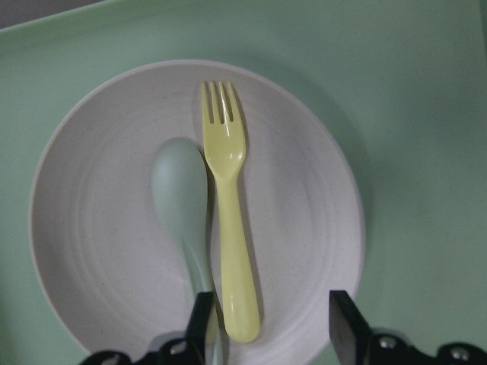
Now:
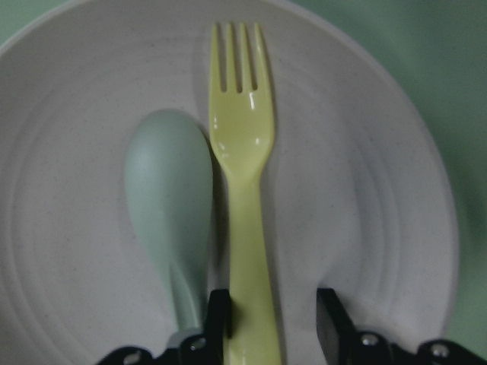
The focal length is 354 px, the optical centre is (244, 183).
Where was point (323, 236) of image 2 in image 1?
[286, 216]
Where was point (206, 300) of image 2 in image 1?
[210, 264]
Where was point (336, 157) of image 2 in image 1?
[290, 161]
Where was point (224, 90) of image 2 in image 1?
[212, 123]
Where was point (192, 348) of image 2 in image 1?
on the gripper
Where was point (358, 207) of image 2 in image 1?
[307, 195]
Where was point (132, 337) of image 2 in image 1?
[161, 295]
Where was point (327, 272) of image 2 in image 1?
[291, 241]
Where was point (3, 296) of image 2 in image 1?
[74, 270]
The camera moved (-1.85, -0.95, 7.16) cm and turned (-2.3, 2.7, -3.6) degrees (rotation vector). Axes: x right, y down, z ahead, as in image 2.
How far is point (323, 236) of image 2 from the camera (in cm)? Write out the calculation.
In image 1: (286, 216)
Lens distortion: small
Without the rotation = (286, 216) rotated by (2.3, -2.7, 3.6) degrees = (267, 204)
Shift in x = 267 - 323 = -56 px
Pixels from centre = 267 - 244 = 23 px
Depth = (focal length * move right - pixels from centre * move ahead) / shift = (354 * (-1.85) - 23 * 7.16) / (-56) = (-654.9 - 164.68) / (-56) = -819.58 / (-56) = 14.6 cm
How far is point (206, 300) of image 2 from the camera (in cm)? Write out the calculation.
In image 1: (210, 264)
Lens distortion: small
Without the rotation = (210, 264) rotated by (2.3, -2.7, 3.6) degrees = (189, 247)
Shift in y = 247 - 300 = -53 px
Pixels from centre = 247 - 183 = 64 px
Depth = (focal length * move down - pixels from centre * move ahead) / shift = (354 * (-0.95) - 64 * 7.16) / (-53) = (-336.3 - 458.24) / (-53) = -794.54 / (-53) = 15.0 cm
